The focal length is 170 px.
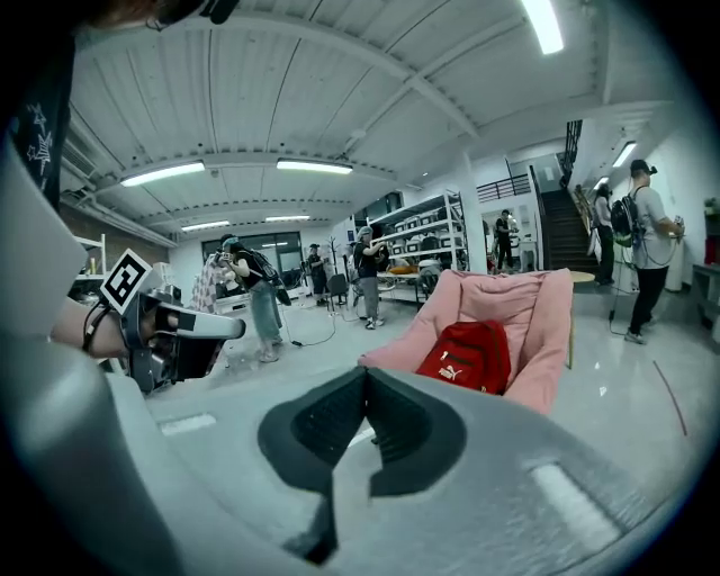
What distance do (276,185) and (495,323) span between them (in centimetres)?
412.2

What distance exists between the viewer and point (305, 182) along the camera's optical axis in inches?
128.77

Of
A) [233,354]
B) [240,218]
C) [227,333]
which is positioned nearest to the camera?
[227,333]

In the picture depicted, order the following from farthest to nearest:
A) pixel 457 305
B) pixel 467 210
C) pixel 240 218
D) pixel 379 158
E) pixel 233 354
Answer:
pixel 240 218
pixel 379 158
pixel 467 210
pixel 233 354
pixel 457 305

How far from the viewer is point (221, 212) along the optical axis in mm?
3171

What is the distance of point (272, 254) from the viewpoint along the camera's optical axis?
15.422 feet

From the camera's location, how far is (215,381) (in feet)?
4.689

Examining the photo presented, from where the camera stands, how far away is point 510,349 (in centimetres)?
53.5

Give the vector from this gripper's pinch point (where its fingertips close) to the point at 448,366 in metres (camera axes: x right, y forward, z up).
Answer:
(0.339, 0.486, -0.267)

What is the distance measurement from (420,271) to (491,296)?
6.319ft

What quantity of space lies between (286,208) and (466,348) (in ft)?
15.474

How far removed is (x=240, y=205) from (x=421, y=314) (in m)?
4.641

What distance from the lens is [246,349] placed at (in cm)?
219.5

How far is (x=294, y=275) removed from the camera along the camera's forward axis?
4.996 meters

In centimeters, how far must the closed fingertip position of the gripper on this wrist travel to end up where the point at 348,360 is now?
180.9

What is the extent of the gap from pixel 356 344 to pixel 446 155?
347.7cm

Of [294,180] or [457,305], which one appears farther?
[294,180]

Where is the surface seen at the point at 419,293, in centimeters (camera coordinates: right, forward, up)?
(79.7, 238.6, -12.1)

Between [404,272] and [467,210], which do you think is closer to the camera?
[467,210]

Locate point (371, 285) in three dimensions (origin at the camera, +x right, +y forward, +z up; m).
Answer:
(0.122, 2.532, -0.008)

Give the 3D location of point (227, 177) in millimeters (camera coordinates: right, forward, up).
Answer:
(-2431, 2272, 1926)

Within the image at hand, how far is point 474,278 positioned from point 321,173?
11.309 feet

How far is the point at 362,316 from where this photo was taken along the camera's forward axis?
2825 millimetres

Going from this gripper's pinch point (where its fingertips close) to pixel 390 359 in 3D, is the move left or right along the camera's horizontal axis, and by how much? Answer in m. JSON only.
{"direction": "right", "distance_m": 0.120}

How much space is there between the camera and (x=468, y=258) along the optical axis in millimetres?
2586

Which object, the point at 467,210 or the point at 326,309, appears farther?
the point at 326,309

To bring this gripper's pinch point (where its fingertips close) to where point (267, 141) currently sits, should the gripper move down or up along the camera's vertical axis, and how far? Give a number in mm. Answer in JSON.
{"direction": "up", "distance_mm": 2083}
